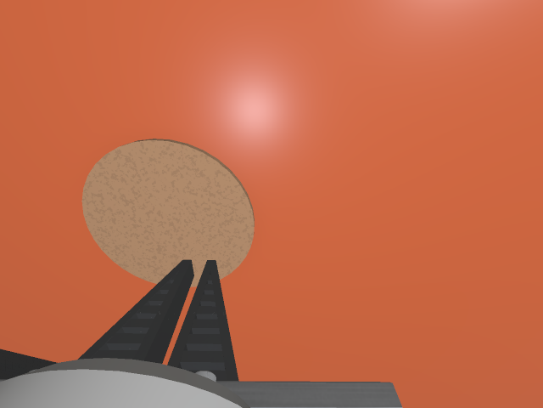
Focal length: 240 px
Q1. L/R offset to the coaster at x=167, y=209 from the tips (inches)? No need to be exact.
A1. 1 in left

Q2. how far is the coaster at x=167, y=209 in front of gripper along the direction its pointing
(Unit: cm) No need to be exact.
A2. approx. 4 cm

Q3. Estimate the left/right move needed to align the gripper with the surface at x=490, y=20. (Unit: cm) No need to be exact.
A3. 13 cm right

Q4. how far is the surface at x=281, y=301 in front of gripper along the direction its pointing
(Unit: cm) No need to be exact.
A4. approx. 4 cm

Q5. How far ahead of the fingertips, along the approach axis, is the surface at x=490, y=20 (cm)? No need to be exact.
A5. approx. 5 cm

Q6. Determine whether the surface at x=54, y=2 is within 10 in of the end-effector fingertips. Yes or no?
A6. yes

